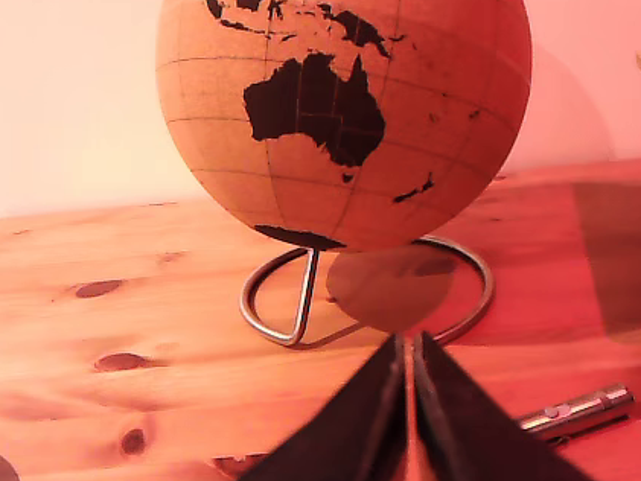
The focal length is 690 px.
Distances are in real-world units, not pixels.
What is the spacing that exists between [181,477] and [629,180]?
0.528 metres

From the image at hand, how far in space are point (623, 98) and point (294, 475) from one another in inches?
29.58

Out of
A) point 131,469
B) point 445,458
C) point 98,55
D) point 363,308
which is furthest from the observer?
point 98,55

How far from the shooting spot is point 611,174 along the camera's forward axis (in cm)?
71.2

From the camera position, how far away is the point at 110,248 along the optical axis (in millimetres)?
707

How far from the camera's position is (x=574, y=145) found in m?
0.761

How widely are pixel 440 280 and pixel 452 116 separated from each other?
7.89 inches

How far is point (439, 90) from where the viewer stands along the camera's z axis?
1.229ft

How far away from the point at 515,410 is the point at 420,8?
0.778 feet

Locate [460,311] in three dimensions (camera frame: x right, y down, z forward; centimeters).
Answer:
(10.4, 5.3, 50.7)

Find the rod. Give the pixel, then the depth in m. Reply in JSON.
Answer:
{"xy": [579, 411], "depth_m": 0.369}

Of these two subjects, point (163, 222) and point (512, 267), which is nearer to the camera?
point (512, 267)

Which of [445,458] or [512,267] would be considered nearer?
[445,458]

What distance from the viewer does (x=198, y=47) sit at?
38.8 cm

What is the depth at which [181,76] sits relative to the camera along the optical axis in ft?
1.310

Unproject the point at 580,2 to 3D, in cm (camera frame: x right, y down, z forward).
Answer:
(27.0, -24.9, 68.7)

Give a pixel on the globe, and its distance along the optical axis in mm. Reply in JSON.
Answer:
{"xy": [344, 61], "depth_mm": 365}

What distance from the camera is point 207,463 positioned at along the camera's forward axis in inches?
15.94

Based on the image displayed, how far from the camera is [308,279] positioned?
19.69 inches
